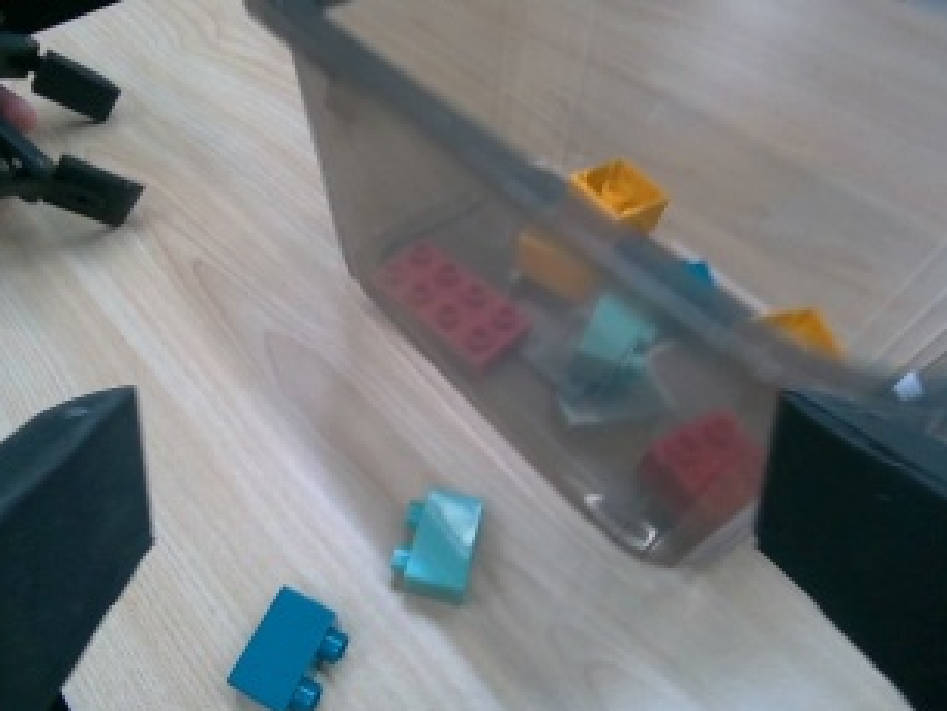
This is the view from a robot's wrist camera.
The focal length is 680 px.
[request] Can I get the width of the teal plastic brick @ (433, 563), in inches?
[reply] 0.8
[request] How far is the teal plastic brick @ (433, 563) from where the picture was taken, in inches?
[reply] 8.3
